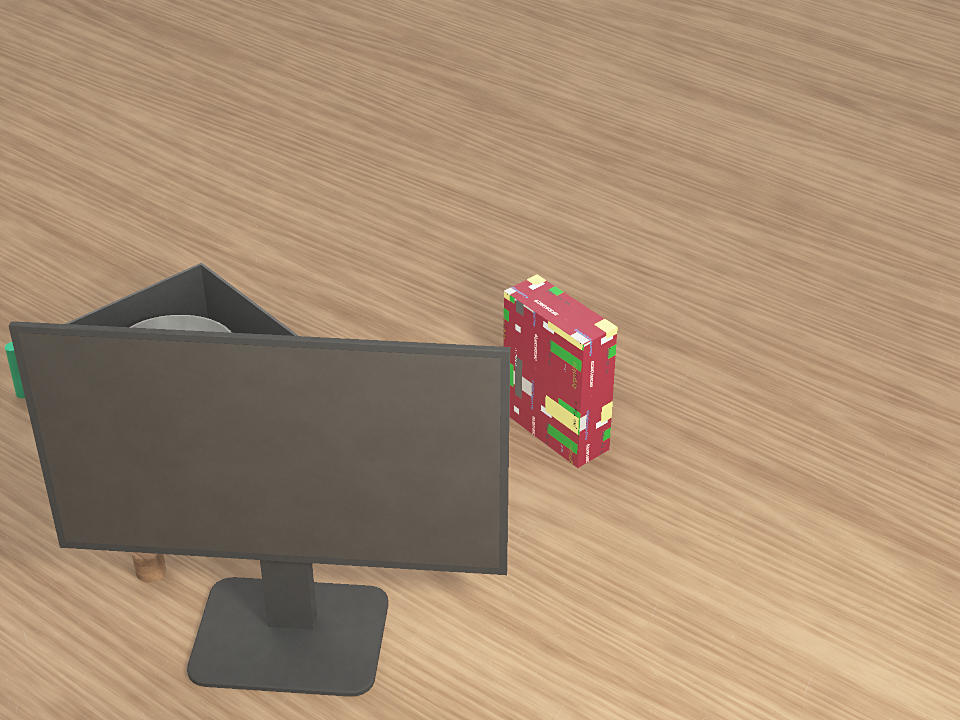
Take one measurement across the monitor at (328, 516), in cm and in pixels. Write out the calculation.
Real size ≈ 51.6 cm
Edge pixels: (49, 502), (507, 525)
Size in the image = √((507 - 49)² + (525 - 502)²) = 459 px
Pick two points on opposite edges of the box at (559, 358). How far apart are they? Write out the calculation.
Real size ≈ 22.6 cm
Edge pixels: (557, 452), (561, 290)
Size in the image = √((561 - 557)² + (452 - 290)²) = 162 px
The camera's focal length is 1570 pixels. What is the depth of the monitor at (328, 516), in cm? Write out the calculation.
Depth = focal length · real size / size in the image = 1570 · 51.6 / 459 = 176.5 cm
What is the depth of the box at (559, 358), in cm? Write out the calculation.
Depth = focal length · real size / size in the image = 1570 · 22.6 / 162 = 219.0 cm
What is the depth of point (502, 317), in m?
2.378
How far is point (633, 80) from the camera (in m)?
2.979
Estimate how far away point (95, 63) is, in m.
3.036
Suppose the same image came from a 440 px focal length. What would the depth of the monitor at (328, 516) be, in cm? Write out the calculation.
Depth = focal length · real size / size in the image = 440 · 51.6 / 459 = 49.5 cm
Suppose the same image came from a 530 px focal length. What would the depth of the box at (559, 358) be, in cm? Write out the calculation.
Depth = focal length · real size / size in the image = 530 · 22.6 / 162 = 73.9 cm
